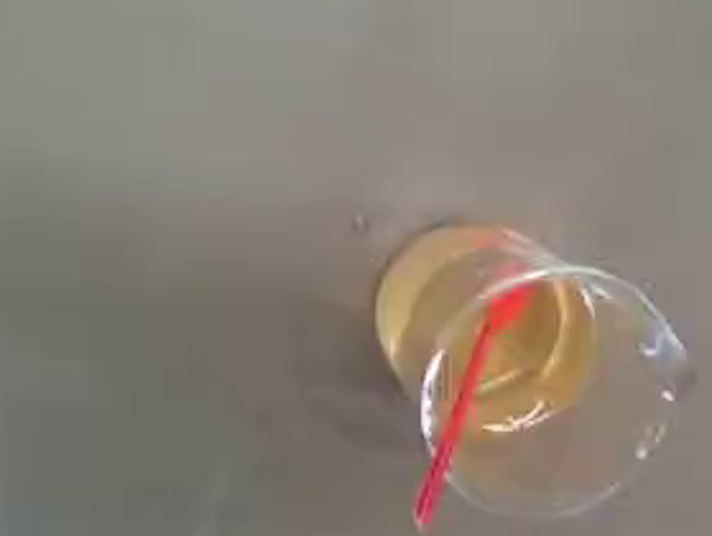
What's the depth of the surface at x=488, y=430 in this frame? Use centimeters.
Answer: 34.2 cm
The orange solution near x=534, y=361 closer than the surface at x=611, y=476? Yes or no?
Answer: no
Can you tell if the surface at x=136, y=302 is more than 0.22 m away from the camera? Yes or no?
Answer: yes
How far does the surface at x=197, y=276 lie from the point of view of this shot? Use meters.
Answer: 0.355 m
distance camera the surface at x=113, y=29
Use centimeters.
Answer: 33.4 cm
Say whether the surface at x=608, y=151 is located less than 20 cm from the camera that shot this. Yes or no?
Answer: no
